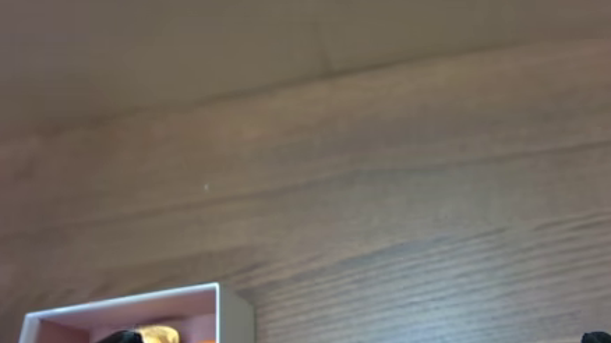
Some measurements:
Which is more close to camera, pixel (451, 18) or pixel (95, 142)? Reply in plain English. That's pixel (451, 18).
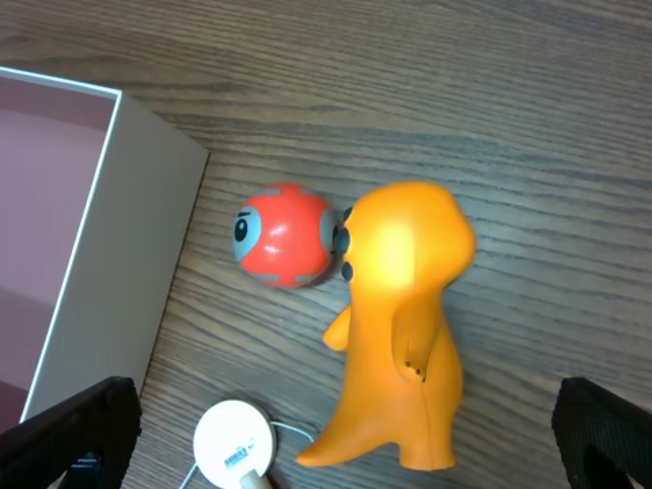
Which is more close to camera, pixel (326, 356) or the painted eye at (243, 231)? Reply in plain English. That's the painted eye at (243, 231).
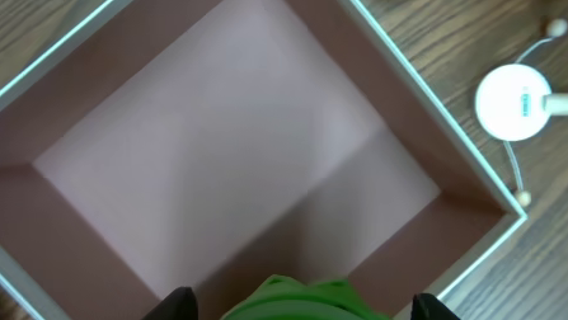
Which is more close to camera, pixel (113, 56) or pixel (367, 102)? Reply in plain English. That's pixel (113, 56).
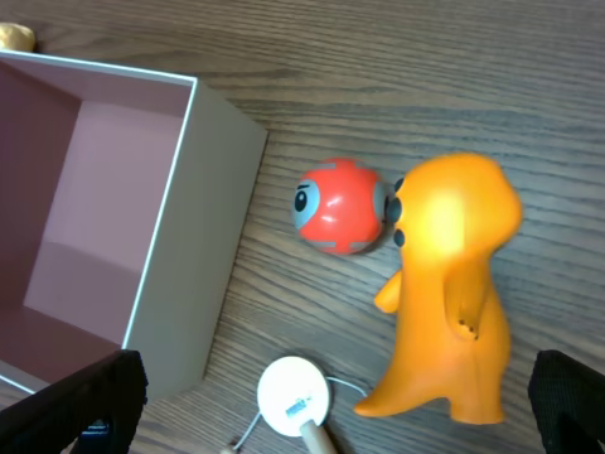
Which is more close to camera, the red ball at (335, 204) or pixel (235, 133)? Reply in plain English. That's the red ball at (335, 204).
